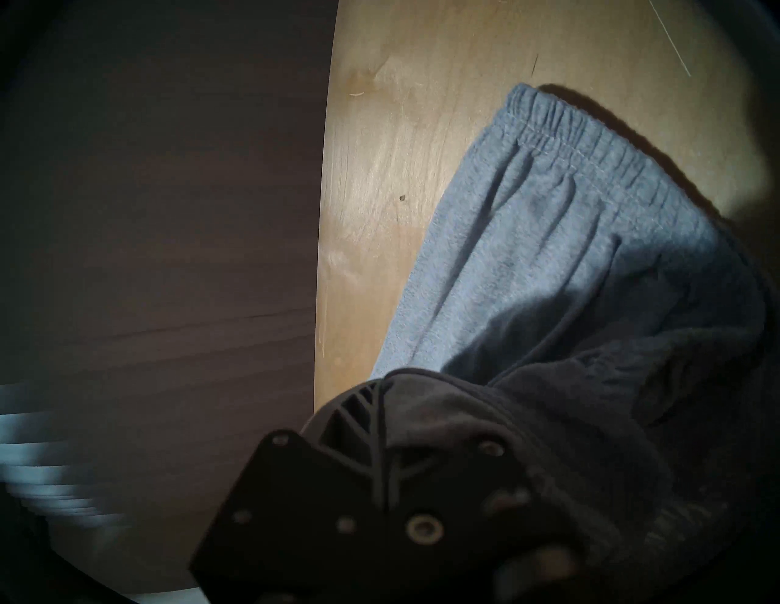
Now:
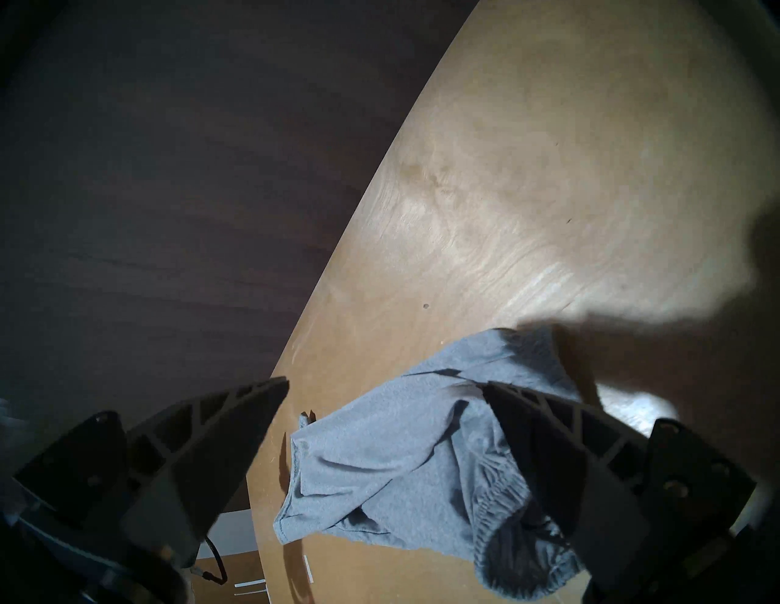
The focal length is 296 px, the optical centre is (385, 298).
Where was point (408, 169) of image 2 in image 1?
[347, 89]
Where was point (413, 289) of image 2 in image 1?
[386, 193]
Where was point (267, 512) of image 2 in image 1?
hidden
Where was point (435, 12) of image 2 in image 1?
out of view
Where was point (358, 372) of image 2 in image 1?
[371, 323]
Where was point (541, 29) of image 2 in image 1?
out of view
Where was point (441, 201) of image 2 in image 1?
[380, 87]
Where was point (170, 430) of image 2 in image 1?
on the gripper
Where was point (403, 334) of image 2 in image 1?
[393, 248]
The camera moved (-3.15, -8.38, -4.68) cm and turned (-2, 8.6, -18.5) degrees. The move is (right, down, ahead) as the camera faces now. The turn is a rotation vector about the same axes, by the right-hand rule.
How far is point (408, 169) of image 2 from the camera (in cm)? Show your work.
In image 1: (347, 89)
Lens distortion: too large to triangulate
Depth by eye ≈ 30.2 cm
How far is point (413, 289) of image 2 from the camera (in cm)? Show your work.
In image 1: (386, 193)
Lens distortion: small
Without the rotation = (386, 193) rotated by (2, -8.6, 18.5) degrees = (377, 180)
Parallax in y = 180 − 289 = -109 px
Pixels from centre = 180 − 298 = -118 px
Depth = (focal length × move down − pixels from centre × move ahead) / parallax = (296 × (-8.38) − (-118) × (-4.68)) / (-109) = (-2480.48 − 552.24) / (-109) = -3032.72 / (-109) = 27.8 cm
